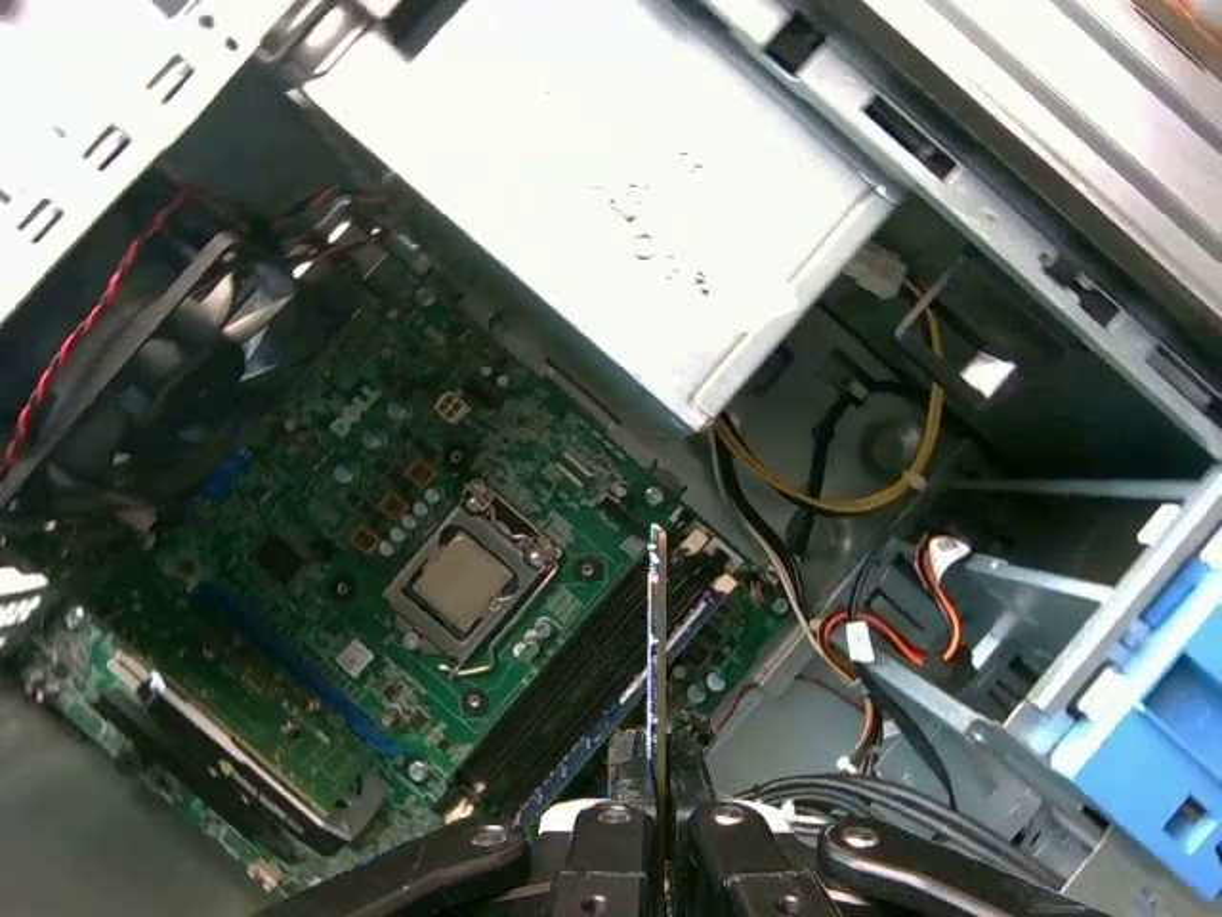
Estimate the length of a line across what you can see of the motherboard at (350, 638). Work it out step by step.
Physical size: about 24.6 cm
Edges: (163, 795), (600, 430)
Apparent size = sqrt((600 - 163)^2 + (795 - 430)^2) = 569 px
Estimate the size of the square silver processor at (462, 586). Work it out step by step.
Physical size: about 6.6 cm
Edges: (422, 635), (522, 516)
Apparent size = sqrt((522 - 422)^2 + (635 - 516)^2) = 155 px
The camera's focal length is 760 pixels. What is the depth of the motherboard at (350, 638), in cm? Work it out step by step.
Depth = focal length * physical size / apparent size = 760 * 24.6 / 569 = 32.9 cm
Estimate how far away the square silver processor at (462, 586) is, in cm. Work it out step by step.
Depth = focal length * physical size / apparent size = 760 * 6.6 / 155 = 32.4 cm
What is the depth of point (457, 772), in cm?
32.1
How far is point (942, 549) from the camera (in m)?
0.28
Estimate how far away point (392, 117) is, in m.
0.19
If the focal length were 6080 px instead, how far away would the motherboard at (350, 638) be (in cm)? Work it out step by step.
Depth = focal length * physical size / apparent size = 6080 * 24.6 / 569 = 262.9 cm
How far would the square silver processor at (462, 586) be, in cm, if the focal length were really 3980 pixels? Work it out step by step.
Depth = focal length * physical size / apparent size = 3980 * 6.6 / 155 = 169.5 cm
